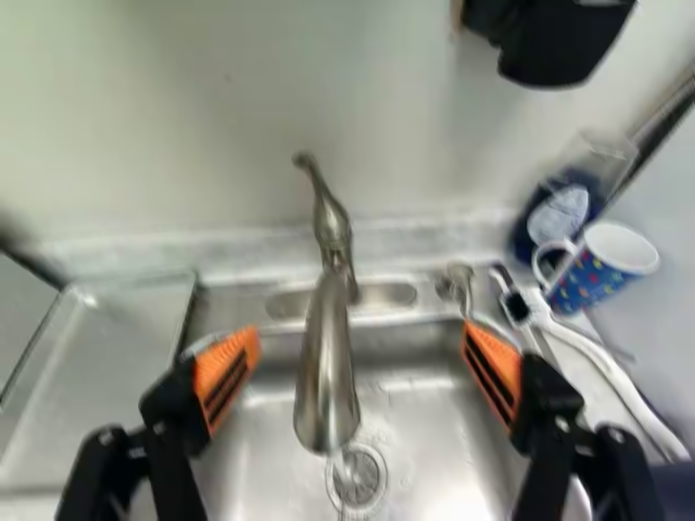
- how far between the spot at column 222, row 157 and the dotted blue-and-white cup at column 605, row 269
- 20.5 inches
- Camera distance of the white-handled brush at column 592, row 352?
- 14.7 inches
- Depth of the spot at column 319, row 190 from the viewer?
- 11.4 inches
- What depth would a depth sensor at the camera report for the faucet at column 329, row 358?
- 7.7 inches
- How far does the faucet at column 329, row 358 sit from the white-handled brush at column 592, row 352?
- 16.1 inches
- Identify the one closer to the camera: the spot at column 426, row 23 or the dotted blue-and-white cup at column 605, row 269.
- the spot at column 426, row 23
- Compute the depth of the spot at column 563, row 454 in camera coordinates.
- 3.6 inches
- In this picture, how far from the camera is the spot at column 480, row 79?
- 11.8 inches
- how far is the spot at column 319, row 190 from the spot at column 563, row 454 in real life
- 10.9 inches
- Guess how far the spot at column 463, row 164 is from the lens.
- 15.3 inches
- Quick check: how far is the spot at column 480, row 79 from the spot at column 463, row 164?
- 4.3 inches
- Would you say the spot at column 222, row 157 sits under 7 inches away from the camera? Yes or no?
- no
